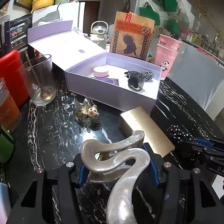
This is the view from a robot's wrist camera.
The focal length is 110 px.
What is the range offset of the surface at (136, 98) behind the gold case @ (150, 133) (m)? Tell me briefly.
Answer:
The surface at (136, 98) is 0.045 meters farther back.
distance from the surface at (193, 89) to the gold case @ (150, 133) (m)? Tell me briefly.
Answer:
I get 0.816 meters.
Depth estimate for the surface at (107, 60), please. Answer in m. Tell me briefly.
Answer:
Approximately 0.397 meters.
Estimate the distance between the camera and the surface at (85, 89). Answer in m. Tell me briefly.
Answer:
I'd say 0.244 meters.
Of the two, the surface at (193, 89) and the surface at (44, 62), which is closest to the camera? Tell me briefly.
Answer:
The surface at (44, 62), it seems.
